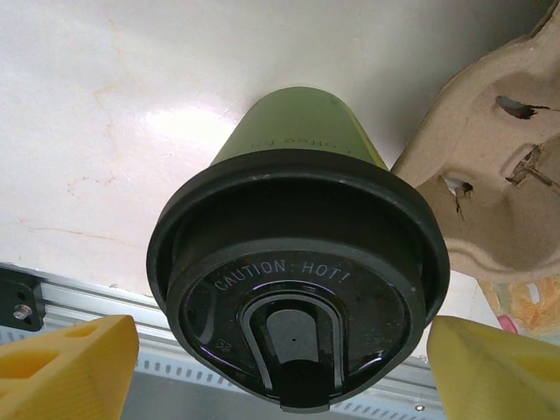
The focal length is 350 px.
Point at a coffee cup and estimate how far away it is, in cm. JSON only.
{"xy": [297, 280], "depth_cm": 8.2}
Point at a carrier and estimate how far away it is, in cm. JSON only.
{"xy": [486, 157], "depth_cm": 18.1}
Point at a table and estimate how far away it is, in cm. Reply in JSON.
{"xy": [87, 96], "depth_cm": 18.4}
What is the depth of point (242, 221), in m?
0.079
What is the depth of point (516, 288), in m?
0.200
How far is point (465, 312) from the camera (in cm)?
27.1
